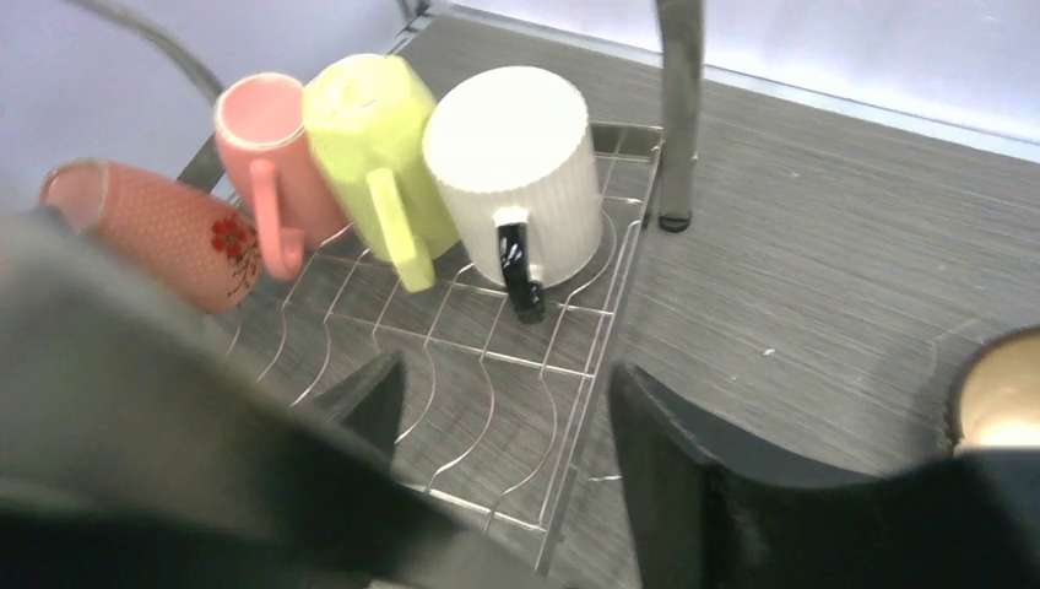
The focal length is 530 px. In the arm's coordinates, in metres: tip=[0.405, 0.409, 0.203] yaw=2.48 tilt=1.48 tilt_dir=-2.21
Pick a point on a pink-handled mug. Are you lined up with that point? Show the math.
Pink-handled mug: pixel (258, 113)
Where the gripper would land if lowered vertically: (571, 514)
Gap right in the picture ~ -0.150 m
Gap up in the picture ~ 0.190 m
Picture right, in the arm's axes = (cos(yaw), sin(yaw)) = (cos(2.48), sin(2.48)) = (-0.789, 0.614)
Picture up, in the arm's axes = (-sin(yaw), cos(yaw)) = (-0.614, -0.789)
Move = gap right * picture right + gap up * picture up = -0.150 * (-0.789, 0.614) + 0.190 * (-0.614, -0.789) = (0.002, -0.242) m
Goal = tip + move = (0.405, 0.409) + (0.002, -0.242) = (0.407, 0.167) m
Distance to move = sqrt(0.002**2 + (-0.242)**2) = 0.242 m
Lined up (within 0.02 m)? 0.242 >= 0.02, so no
